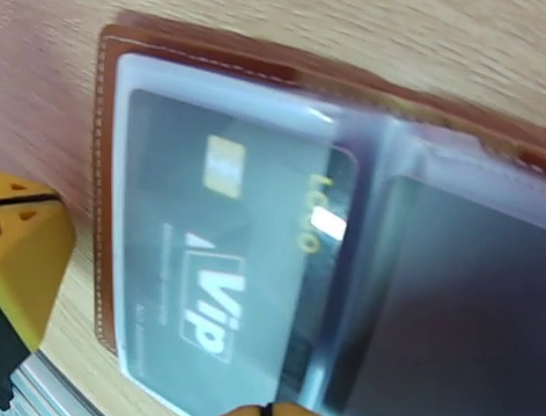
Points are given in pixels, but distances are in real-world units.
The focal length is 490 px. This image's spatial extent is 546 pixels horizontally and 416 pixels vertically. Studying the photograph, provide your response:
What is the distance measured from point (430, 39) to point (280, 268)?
0.052 meters

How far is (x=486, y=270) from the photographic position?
0.076m

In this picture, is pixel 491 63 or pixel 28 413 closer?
pixel 491 63

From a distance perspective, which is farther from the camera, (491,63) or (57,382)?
(57,382)

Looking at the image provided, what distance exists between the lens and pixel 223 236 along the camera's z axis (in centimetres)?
10.3

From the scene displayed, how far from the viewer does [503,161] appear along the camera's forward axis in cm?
7.2

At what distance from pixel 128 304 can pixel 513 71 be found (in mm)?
110

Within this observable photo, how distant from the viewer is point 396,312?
86mm

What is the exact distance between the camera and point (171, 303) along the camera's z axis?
0.390 feet

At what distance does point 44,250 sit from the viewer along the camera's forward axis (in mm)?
124

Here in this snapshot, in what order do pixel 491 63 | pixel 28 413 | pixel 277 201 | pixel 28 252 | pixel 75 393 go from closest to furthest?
pixel 491 63
pixel 277 201
pixel 28 252
pixel 75 393
pixel 28 413

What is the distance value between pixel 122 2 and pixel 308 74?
5.7 cm

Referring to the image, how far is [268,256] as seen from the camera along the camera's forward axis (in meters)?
0.098

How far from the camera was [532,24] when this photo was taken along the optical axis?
0.067 meters

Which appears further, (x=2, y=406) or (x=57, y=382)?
(x=2, y=406)

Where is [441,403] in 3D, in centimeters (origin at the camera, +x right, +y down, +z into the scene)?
(3.3, 3.9, 8.6)

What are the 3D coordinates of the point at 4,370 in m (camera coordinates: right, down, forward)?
(-0.078, 0.048, 0.120)

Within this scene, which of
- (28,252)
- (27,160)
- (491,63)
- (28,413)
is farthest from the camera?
(28,413)

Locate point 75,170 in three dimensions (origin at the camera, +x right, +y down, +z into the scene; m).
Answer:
(-0.062, -0.011, 0.145)

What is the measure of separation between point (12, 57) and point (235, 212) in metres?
0.114

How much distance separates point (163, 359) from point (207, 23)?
0.088 metres

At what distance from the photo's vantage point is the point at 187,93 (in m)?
0.098
